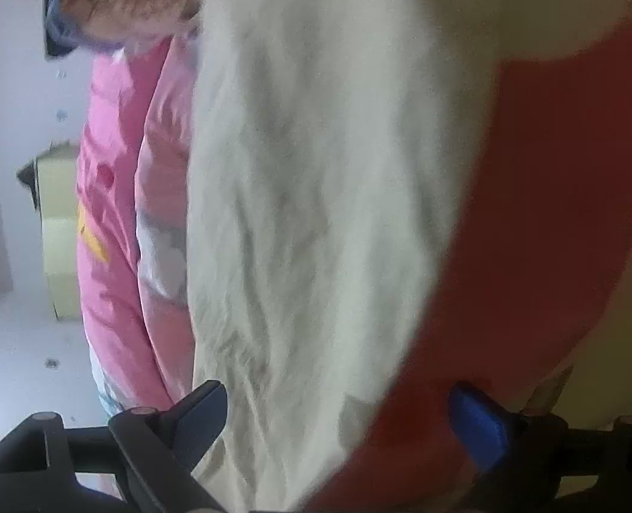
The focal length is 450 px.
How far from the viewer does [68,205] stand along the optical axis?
2381mm

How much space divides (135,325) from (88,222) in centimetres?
18.9

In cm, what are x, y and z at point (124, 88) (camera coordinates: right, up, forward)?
(-29.6, 26.7, 62.1)

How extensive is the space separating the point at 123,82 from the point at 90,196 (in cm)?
19.1

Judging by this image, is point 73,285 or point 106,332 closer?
point 106,332

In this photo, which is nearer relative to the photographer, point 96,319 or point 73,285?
point 96,319

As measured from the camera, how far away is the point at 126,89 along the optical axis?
0.620m

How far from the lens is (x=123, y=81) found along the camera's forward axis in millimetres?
623

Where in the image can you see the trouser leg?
[302, 187]

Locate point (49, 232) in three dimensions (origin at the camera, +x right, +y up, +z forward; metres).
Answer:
(-1.627, 0.186, 2.409)

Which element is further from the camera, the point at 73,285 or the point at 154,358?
the point at 73,285

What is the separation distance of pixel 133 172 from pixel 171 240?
127 millimetres

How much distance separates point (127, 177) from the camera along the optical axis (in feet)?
2.067

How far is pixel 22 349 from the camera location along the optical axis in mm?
2608

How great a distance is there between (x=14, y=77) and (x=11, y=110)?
0.222m

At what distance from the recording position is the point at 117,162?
62.7cm

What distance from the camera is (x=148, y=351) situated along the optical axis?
706 millimetres

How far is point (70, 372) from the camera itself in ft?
8.027
